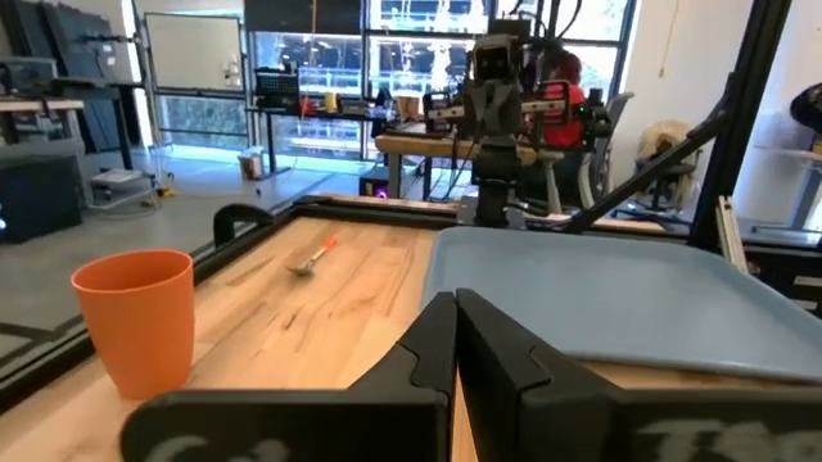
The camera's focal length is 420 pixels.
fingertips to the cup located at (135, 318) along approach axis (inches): 7
